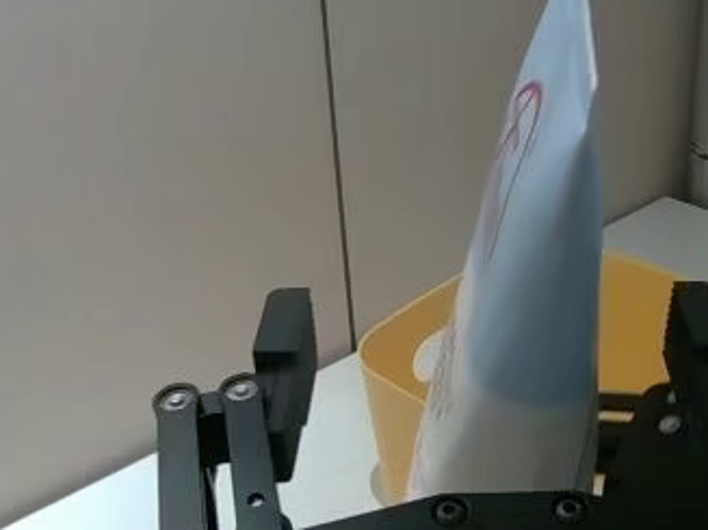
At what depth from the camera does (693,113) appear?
35.39 inches

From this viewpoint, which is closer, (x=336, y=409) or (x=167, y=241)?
(x=167, y=241)

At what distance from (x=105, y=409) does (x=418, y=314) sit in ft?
0.715

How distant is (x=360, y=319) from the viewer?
69.3cm

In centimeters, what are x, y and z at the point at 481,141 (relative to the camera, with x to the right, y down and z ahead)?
(10.7, -10.3, 69.8)

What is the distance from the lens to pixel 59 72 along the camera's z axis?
0.470 meters

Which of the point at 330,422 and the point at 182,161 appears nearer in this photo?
the point at 182,161

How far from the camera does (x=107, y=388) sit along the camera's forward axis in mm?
579

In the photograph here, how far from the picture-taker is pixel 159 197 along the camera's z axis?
545mm

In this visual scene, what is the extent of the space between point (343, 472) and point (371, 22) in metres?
0.309

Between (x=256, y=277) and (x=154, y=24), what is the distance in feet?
0.657

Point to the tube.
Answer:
(529,280)

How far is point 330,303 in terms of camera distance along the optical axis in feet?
2.196

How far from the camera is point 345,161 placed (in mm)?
622

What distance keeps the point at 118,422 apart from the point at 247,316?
0.110 m

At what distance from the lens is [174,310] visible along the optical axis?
0.589m

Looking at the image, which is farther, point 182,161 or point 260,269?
point 260,269

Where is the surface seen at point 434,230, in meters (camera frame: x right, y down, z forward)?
(0.068, -0.029, 0.715)
